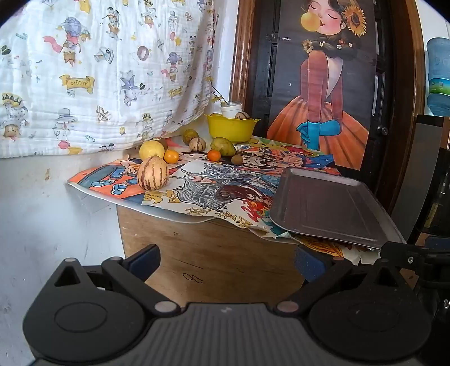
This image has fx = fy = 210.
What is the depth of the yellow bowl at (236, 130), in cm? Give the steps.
Real size ≈ 17.0 cm
Opposite edges: (208, 125), (253, 131)
Apparent size = sqrt((253 - 208)^2 + (131 - 125)^2) = 45 px
Depth = focal length * real size / apparent size = 210 * 17.0 / 45 = 79.3 cm
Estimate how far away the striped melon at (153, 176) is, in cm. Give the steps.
Real size ≈ 5.0 cm
Opposite edges: (150, 156), (155, 189)
Apparent size = sqrt((155 - 150)^2 + (189 - 156)^2) = 33 px
Depth = focal length * real size / apparent size = 210 * 5.0 / 33 = 31.8 cm
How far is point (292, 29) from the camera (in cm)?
84.0
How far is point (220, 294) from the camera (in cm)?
44.9
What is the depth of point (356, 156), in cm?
102.9
